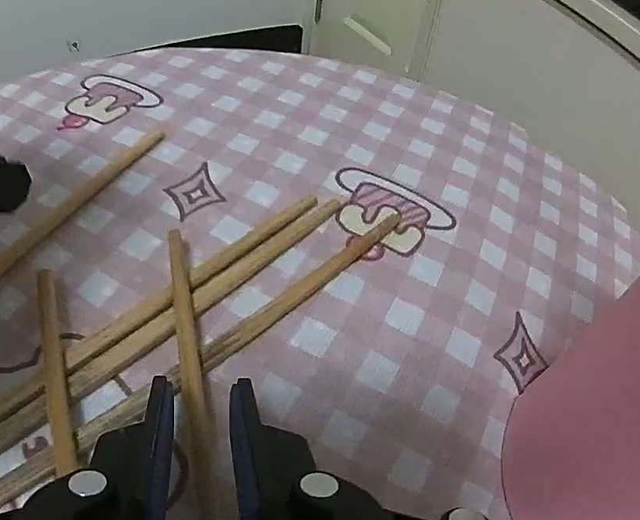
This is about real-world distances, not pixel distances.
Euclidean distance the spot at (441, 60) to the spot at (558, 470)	460 millimeters.
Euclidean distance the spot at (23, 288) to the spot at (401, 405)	135 millimeters.
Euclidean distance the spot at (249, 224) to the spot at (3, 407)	109 millimeters.
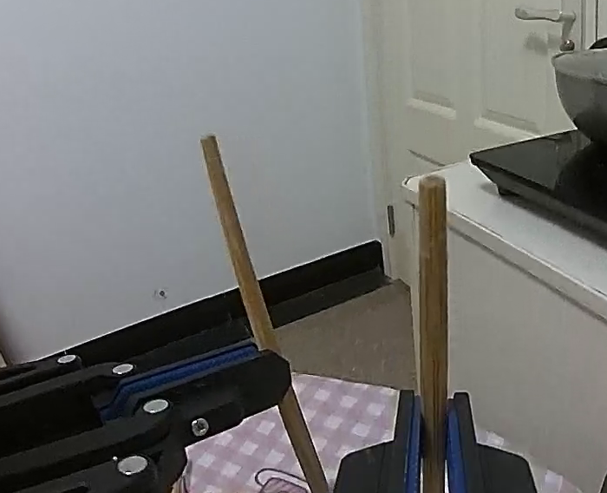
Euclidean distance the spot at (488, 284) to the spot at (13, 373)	442 millimeters.
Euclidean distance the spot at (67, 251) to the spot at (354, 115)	993 millimeters.
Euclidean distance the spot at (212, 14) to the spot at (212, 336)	991 millimeters.
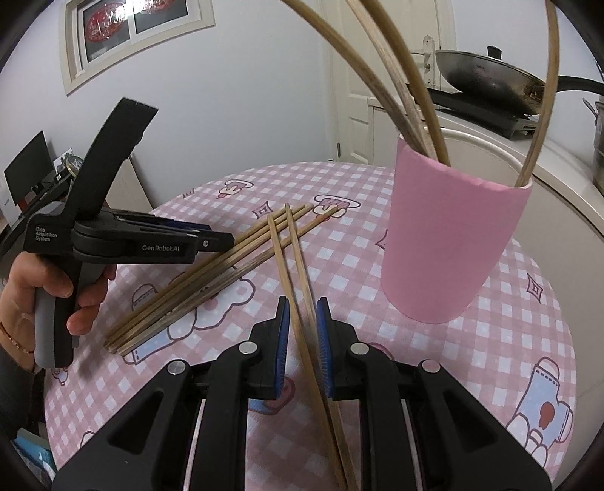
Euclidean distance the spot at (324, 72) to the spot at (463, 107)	1320 millimeters.
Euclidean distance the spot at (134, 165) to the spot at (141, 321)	1462 millimeters.
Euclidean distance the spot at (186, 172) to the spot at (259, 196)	1332 millimeters.
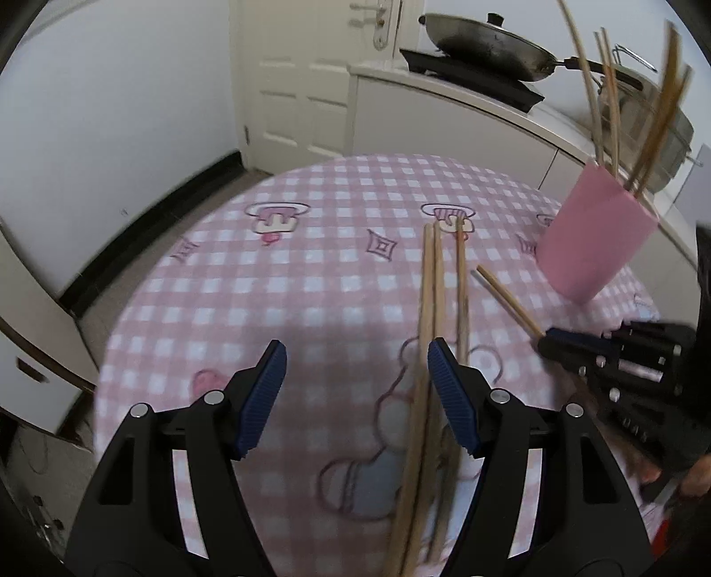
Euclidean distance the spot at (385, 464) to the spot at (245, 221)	196 millimeters.
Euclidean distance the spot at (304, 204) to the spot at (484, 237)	157 millimeters.
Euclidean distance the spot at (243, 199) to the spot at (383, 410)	202 millimeters.
